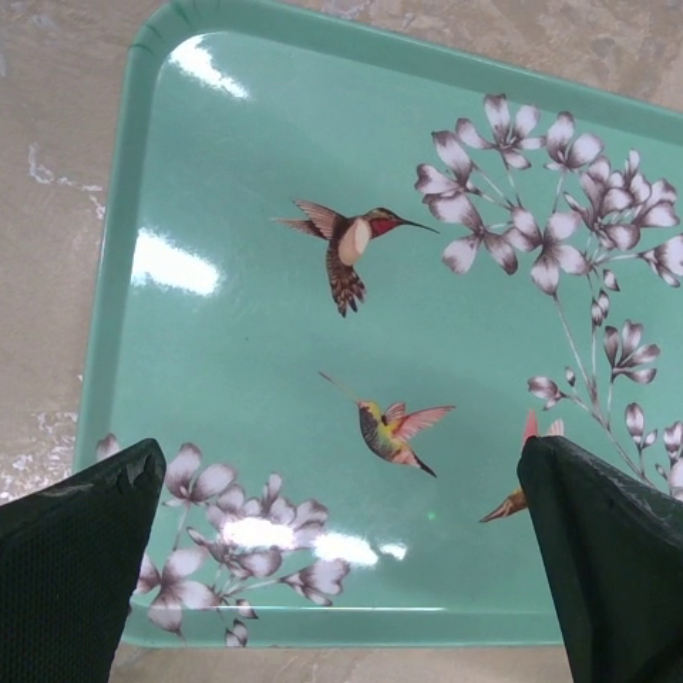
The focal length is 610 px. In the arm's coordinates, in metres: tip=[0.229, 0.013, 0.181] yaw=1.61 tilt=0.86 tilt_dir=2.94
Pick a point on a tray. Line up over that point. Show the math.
Tray: at (602, 309)
Spot straight below the gripper: (282, 394)
Offset right in the picture ≈ 0.183 m
Offset up in the picture ≈ 0.045 m
Picture right, in the arm's axes = (cos(yaw), sin(yaw)) = (cos(1.61), sin(1.61)) = (-0.039, 0.999)
Picture up, in the arm's axes = (-sin(yaw), cos(yaw)) = (-0.999, -0.039)
Move = offset right × picture right + offset up × picture up = 0.183 × (-0.039, 0.999) + 0.045 × (-0.999, -0.039) = (-0.052, 0.181) m
Goal = tip + move = (0.229, 0.013) + (-0.052, 0.181) = (0.177, 0.194) m
Distance to move = √((-0.052)² + 0.181²) = 0.188 m
Lined up before moving (within 0.02 m)? 0.188 ≥ 0.02, so no
